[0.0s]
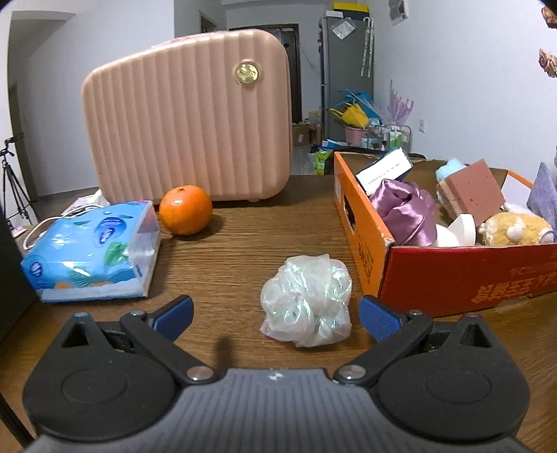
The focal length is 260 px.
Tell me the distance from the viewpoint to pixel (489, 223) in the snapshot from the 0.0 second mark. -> 22.0 cm
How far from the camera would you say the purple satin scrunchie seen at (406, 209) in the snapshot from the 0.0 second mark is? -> 19.1 cm
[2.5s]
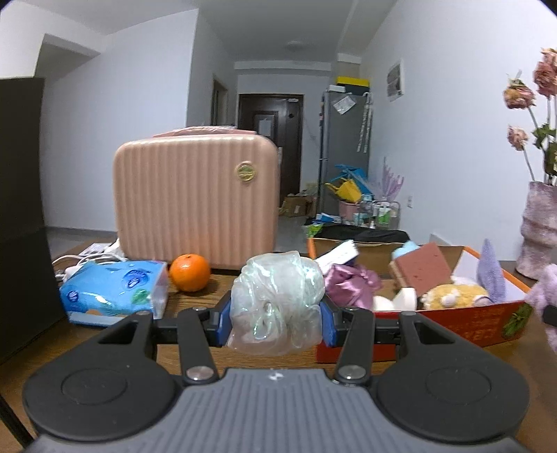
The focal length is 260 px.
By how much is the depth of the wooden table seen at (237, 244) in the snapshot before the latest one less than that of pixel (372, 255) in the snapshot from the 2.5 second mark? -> 16.8 cm
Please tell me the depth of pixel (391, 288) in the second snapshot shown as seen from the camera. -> 41.4 cm
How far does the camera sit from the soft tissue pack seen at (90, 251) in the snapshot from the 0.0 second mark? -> 18.4 cm
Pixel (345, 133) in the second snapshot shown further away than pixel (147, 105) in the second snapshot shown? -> Yes
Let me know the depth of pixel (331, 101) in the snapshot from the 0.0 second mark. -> 250.7 cm
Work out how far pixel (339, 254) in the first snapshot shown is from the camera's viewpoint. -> 25.4 cm
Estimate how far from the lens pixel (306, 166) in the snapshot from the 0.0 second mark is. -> 300.3 cm
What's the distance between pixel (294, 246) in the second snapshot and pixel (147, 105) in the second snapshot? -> 232.4 cm
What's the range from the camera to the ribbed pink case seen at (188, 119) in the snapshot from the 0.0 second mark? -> 28.8 cm
